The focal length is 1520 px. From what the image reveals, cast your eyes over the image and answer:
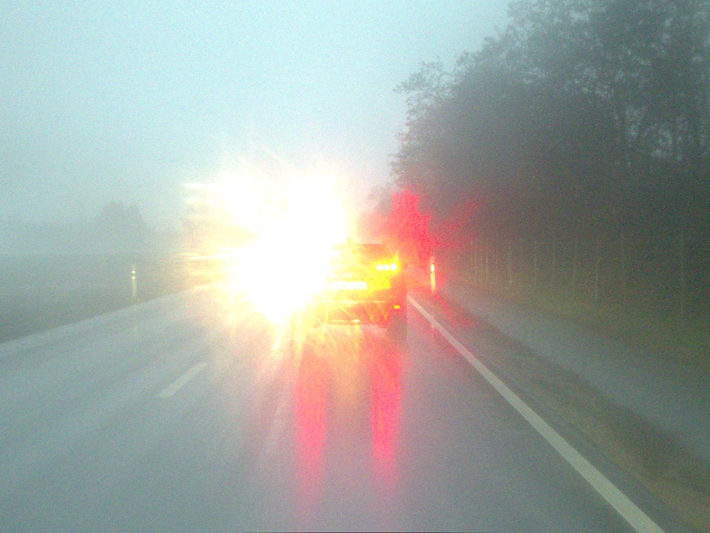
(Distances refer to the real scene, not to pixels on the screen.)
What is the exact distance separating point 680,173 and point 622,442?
26.8m

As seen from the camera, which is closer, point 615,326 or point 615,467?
point 615,467

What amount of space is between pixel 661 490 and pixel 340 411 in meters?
11.9

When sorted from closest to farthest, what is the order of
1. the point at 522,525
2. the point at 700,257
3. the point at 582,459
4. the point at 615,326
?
the point at 522,525 → the point at 582,459 → the point at 615,326 → the point at 700,257

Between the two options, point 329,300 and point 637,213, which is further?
point 637,213

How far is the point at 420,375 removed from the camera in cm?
2172

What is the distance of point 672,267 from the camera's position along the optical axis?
35.5m

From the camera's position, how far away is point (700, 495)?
33.4 feet

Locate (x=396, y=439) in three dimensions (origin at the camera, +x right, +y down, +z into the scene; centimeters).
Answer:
(59, 246, 2178)

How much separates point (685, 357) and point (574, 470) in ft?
40.1

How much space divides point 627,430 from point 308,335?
9.02 meters

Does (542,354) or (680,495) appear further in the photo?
(542,354)

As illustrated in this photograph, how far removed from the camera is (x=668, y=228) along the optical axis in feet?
129

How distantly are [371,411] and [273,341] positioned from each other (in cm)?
171

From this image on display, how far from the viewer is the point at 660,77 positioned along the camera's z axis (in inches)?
1520

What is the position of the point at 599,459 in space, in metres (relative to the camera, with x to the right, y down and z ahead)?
(1.65, 1.29, 10.25)

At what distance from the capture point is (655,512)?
8.25 meters

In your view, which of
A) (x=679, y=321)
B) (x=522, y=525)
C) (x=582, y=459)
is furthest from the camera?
(x=679, y=321)

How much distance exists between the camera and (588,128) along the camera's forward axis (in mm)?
37507

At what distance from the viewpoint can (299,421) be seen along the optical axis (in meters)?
21.7

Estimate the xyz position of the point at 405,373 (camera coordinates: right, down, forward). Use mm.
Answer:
(727, 1522, 21750)

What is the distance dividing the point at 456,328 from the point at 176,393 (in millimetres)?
7477

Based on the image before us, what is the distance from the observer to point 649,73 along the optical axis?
38.7m
